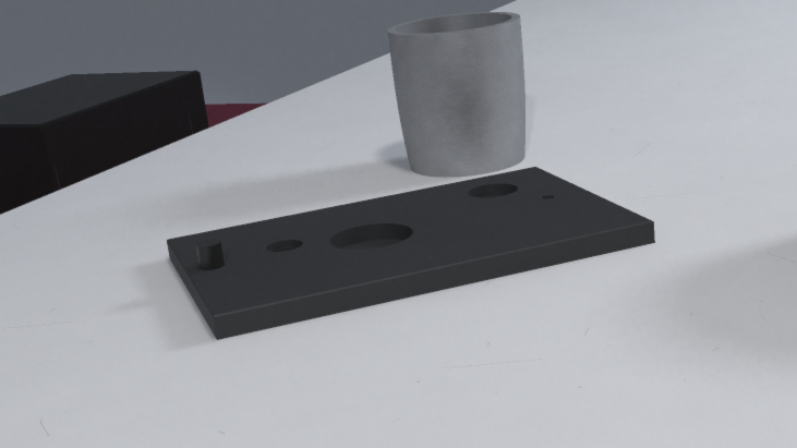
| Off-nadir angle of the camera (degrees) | 74 |
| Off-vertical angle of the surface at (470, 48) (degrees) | 0 |
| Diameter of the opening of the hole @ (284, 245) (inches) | 0.6 |
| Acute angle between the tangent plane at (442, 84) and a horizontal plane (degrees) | 89 |
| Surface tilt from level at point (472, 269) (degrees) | 90 |
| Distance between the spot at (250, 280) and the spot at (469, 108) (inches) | 6.8 |
